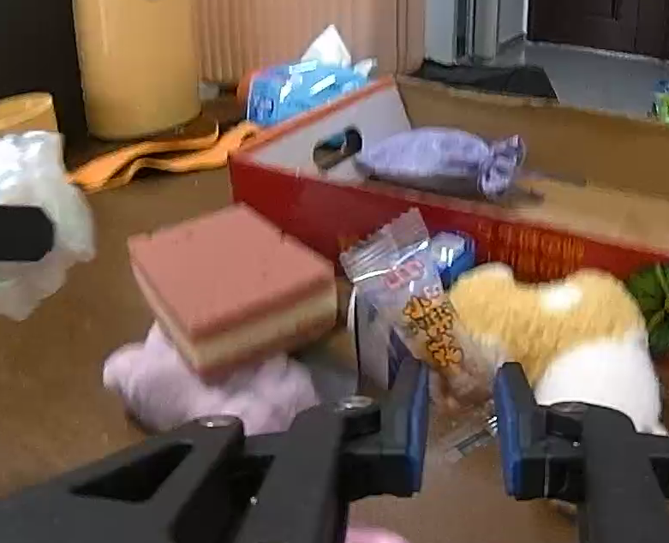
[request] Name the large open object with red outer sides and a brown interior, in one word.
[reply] Box
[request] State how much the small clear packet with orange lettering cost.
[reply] The photo doesn't show what the packet cost, so I can't tell.
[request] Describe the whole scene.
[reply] A black gripper with blue-edged fingers reaches over a brown surface scattered with small items, including a pink and cream layered block, a printed clear packet and a fluffy tan-and-white object. Behind them is an open red-sided box with a wrapped purple item resting on it. Further back are an orange strap, a blue package and a yellow cylindrical container.
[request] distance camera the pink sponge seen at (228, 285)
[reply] about 27.8 centimeters
